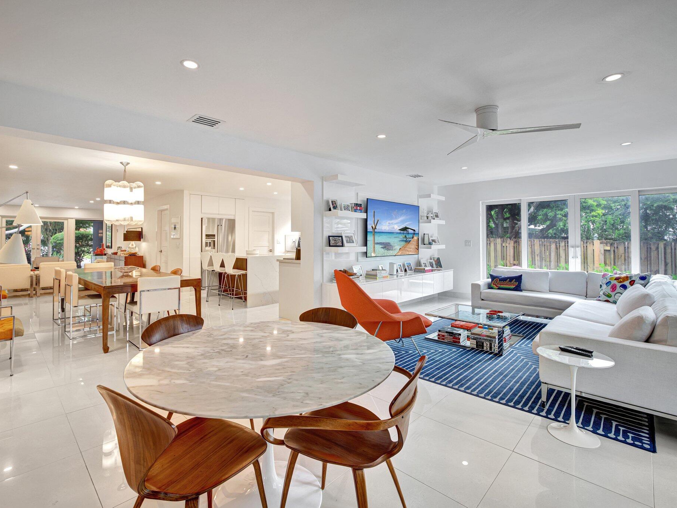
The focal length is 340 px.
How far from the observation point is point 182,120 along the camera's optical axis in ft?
11.1

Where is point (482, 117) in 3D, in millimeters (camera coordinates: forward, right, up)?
(3109, 1299, 1235)

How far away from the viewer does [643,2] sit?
5.81 feet

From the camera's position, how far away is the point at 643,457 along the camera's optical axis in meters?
2.01

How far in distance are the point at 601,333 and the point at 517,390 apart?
39.3 inches

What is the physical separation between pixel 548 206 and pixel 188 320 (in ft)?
21.7

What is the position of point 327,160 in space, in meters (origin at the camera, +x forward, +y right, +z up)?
(5.10, -0.17, 1.41)

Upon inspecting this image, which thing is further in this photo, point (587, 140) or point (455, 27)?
point (587, 140)

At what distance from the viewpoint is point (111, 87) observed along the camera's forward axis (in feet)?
8.62

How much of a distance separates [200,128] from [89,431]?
289 cm

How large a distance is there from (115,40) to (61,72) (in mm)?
740

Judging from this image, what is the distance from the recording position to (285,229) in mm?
10240

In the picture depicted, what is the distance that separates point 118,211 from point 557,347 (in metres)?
5.66

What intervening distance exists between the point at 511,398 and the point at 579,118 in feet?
9.09

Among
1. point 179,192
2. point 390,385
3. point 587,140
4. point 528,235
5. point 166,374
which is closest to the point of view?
point 166,374

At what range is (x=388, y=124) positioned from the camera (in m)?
3.54

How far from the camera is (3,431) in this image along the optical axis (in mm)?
2198

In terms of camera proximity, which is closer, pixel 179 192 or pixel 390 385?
pixel 390 385

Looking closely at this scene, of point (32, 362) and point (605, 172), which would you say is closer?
point (32, 362)

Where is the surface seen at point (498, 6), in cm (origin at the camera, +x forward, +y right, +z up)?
(177, 82, 127)

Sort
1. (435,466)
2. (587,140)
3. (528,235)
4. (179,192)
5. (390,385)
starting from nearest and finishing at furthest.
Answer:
(435,466) → (390,385) → (587,140) → (528,235) → (179,192)

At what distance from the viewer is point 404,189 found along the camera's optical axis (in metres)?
6.70

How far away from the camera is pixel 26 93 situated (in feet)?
8.62
